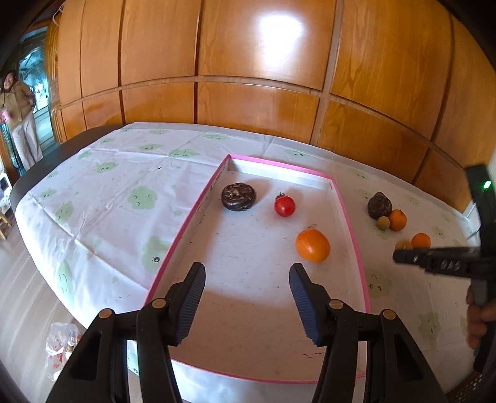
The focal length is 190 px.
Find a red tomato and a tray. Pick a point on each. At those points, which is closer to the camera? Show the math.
Red tomato: pixel (285, 206), depth ~ 24.2 cm
Tray: pixel (247, 332), depth ~ 14.2 cm
Comparison: 14.2 < 24.2
Closer: tray
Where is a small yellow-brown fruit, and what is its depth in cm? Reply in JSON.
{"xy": [383, 223], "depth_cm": 26.4}
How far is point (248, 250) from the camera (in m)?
0.207
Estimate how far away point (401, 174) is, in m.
0.459
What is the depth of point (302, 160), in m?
0.406
